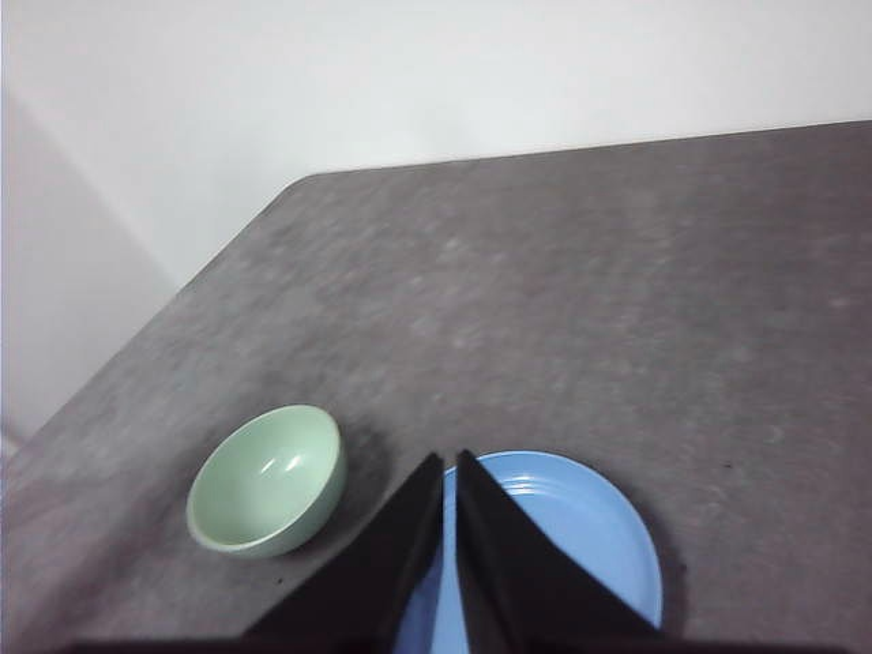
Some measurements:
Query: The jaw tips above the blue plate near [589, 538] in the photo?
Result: yes
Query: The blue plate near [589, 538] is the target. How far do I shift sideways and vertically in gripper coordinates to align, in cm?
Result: right 9.7 centimeters and down 21.7 centimeters
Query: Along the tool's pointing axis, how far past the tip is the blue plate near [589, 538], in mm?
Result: 236 millimeters
